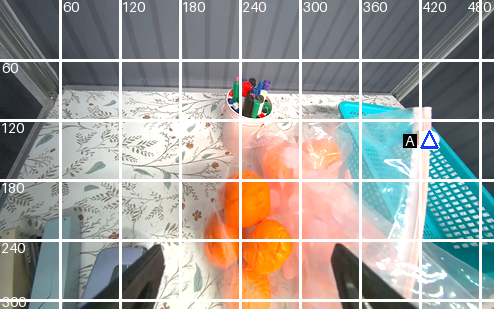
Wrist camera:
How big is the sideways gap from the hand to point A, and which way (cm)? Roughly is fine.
right by 17
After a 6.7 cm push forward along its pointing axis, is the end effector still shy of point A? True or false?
True.
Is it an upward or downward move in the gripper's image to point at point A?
up
